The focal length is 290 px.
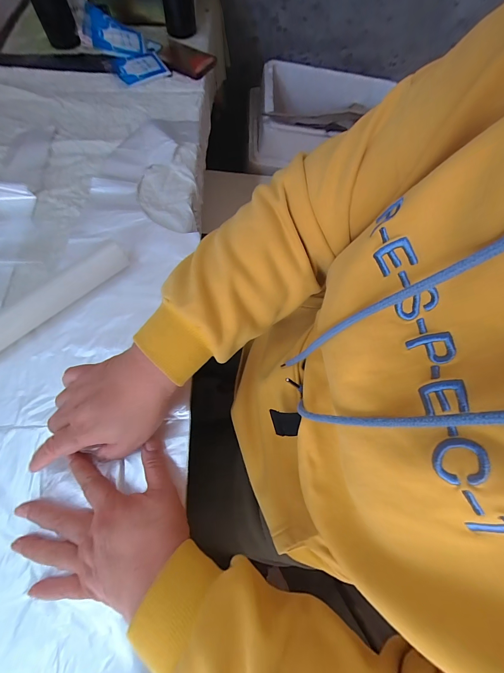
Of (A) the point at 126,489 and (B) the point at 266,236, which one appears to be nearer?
(B) the point at 266,236

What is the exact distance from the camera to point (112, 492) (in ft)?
0.931

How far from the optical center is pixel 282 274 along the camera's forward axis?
282 millimetres

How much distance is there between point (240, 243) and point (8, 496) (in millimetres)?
348

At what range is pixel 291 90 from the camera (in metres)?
0.813

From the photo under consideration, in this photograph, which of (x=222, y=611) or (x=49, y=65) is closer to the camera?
(x=222, y=611)

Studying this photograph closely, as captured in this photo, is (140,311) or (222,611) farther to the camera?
(140,311)

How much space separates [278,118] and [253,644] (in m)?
0.887

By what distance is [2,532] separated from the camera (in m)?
0.289

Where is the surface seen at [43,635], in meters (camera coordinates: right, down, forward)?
(-0.186, 0.267, 0.261)

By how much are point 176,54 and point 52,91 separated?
0.231 m

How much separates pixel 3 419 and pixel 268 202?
36.9 cm

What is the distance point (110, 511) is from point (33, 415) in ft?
0.488

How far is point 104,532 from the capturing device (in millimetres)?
260

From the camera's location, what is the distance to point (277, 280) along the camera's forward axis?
0.281m

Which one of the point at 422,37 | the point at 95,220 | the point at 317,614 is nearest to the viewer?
the point at 317,614

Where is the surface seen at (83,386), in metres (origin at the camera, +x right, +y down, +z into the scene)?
(-0.169, 0.050, 0.294)

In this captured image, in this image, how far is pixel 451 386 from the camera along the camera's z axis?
0.508 ft

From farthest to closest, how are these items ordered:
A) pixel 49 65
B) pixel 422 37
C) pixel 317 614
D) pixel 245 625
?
pixel 422 37 → pixel 49 65 → pixel 317 614 → pixel 245 625

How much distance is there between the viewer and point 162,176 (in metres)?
0.467

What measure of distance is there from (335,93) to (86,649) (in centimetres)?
120.2

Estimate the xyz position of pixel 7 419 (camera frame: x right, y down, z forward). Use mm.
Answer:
(-273, 93, 328)

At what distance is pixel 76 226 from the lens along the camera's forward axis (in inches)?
16.81
